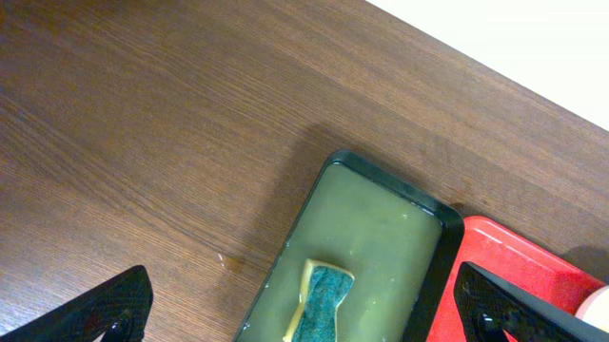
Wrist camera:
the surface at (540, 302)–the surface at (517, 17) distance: 455 mm
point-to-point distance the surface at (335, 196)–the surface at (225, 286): 167 mm
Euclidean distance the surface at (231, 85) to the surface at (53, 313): 368 mm
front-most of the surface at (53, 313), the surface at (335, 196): the surface at (53, 313)
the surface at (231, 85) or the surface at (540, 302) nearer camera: the surface at (540, 302)
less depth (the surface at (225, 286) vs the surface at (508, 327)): the surface at (508, 327)
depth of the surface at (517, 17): 394 mm
